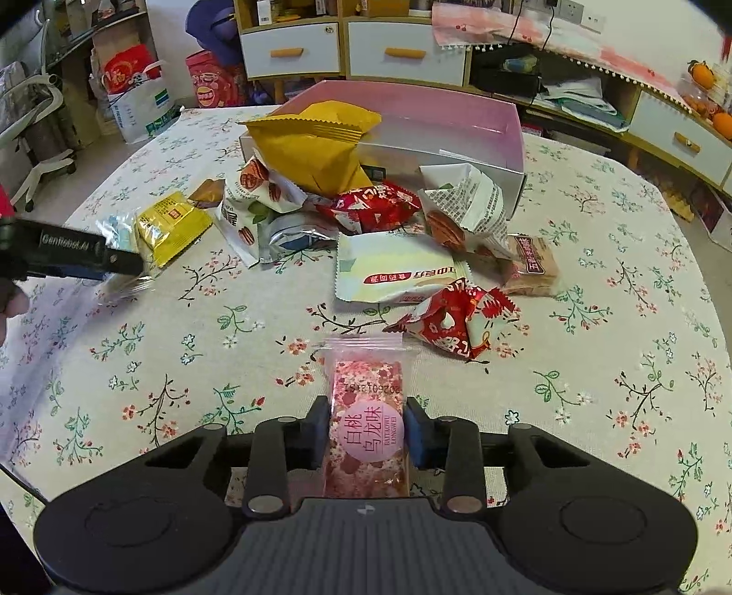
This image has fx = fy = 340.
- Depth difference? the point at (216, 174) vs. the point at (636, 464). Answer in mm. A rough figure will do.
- 183 mm
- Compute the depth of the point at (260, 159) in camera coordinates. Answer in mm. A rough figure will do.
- 235 mm
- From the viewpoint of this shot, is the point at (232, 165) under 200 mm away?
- no
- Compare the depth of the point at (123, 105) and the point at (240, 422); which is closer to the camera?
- the point at (240, 422)
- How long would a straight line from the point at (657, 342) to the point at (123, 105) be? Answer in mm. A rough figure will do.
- 1911 mm
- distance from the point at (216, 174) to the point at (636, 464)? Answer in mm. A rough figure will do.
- 446 mm
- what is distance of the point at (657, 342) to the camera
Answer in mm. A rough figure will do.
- 186 mm
